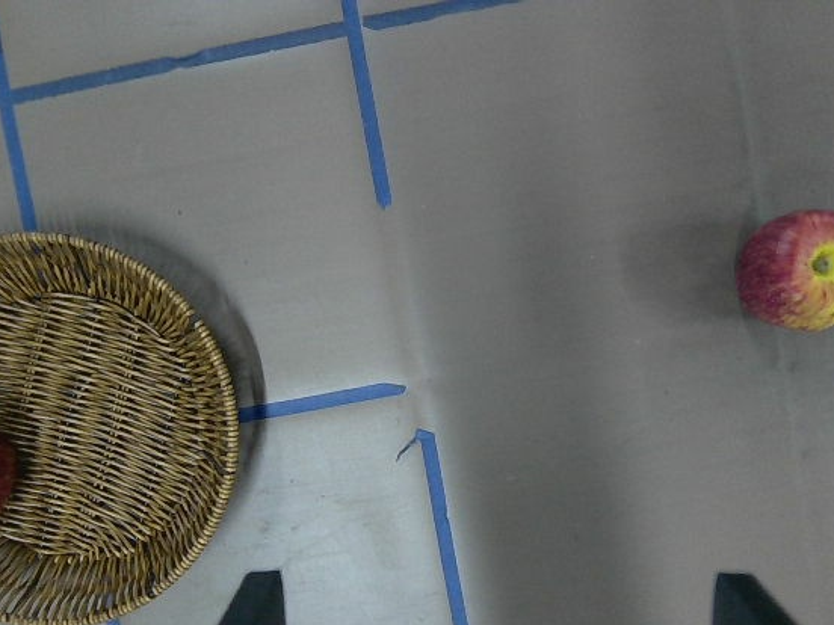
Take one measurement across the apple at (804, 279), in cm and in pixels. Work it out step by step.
True size ≈ 6.8 cm
Edge pixels: (804, 212), (804, 329)
Size in the image = 329 - 212 = 117 px
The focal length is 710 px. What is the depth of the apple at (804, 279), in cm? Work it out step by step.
Distance from the camera = focal length * true size / size in the image = 710 * 6.8 / 117 = 41.3 cm
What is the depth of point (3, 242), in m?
0.43
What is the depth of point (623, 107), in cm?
45.0
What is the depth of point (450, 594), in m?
0.48
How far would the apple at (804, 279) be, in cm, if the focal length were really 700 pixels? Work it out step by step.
Distance from the camera = focal length * true size / size in the image = 700 * 6.8 / 117 = 40.7 cm
